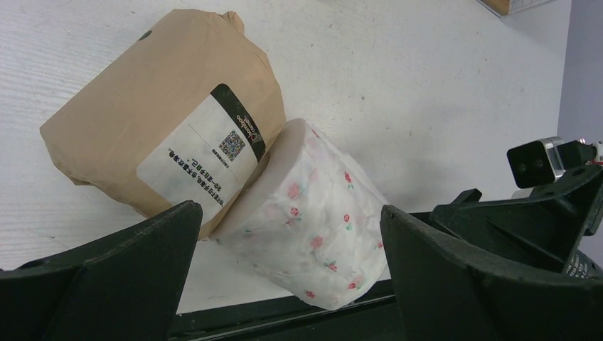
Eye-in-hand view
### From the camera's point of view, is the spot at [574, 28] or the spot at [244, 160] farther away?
spot at [574, 28]

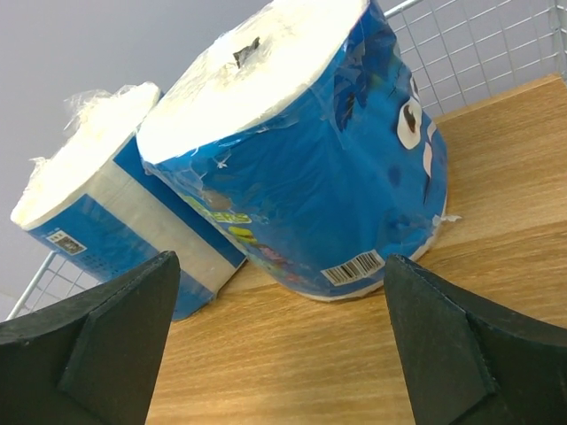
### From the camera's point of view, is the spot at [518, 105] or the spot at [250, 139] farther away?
spot at [518, 105]

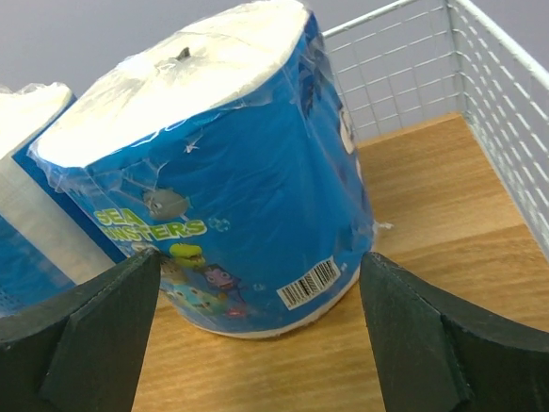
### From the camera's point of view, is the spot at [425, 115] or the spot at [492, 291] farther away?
spot at [425, 115]

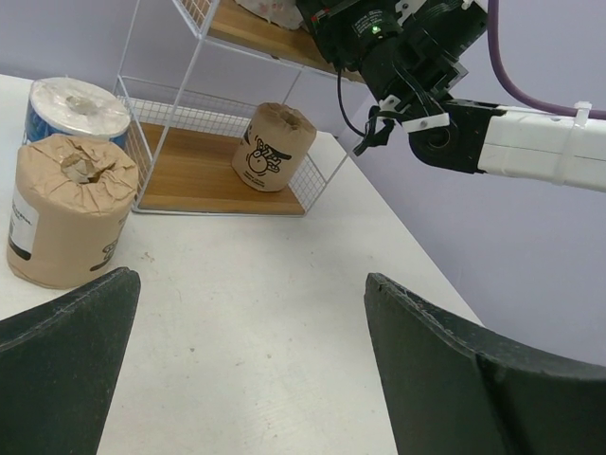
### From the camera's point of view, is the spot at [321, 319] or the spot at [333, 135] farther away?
spot at [333, 135]

